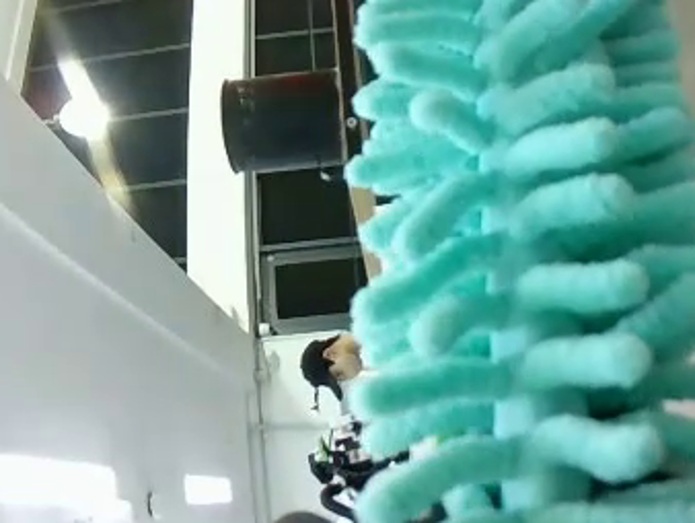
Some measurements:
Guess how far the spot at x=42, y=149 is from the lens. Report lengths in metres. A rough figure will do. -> About 2.92 m
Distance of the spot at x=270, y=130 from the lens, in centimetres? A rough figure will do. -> About 59 cm
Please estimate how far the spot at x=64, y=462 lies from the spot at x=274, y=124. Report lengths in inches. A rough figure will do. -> About 106 in
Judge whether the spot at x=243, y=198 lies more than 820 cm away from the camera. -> No
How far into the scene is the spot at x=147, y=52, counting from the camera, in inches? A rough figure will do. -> About 237 in
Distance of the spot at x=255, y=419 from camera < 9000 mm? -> Yes
